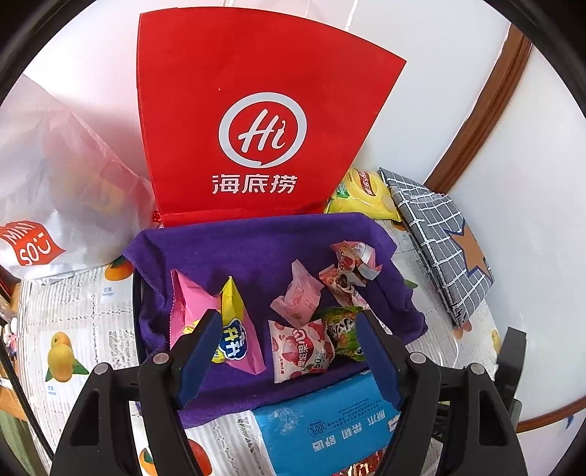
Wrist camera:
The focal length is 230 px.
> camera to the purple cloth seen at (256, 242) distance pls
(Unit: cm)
29.7
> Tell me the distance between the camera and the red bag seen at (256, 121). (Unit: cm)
17.5
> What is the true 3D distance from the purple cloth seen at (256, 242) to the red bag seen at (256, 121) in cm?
16.0
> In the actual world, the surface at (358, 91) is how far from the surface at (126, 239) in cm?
30.0
